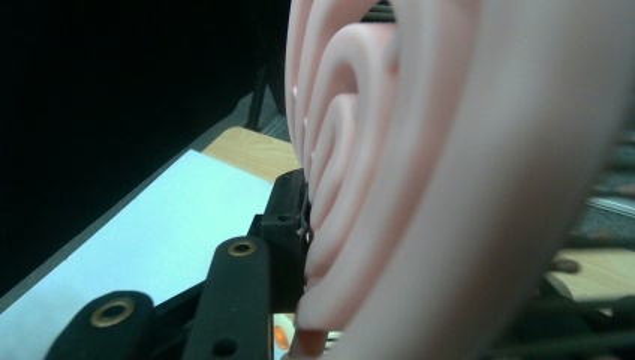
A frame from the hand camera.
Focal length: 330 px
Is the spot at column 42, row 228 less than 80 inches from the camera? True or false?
true
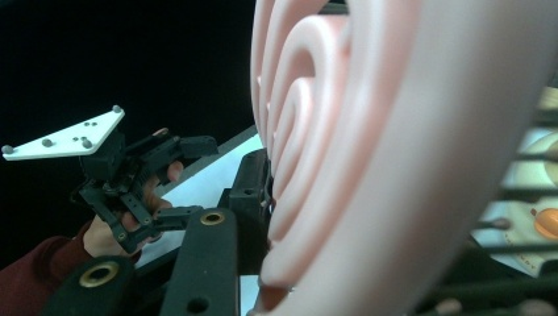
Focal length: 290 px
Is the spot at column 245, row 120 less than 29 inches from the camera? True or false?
false
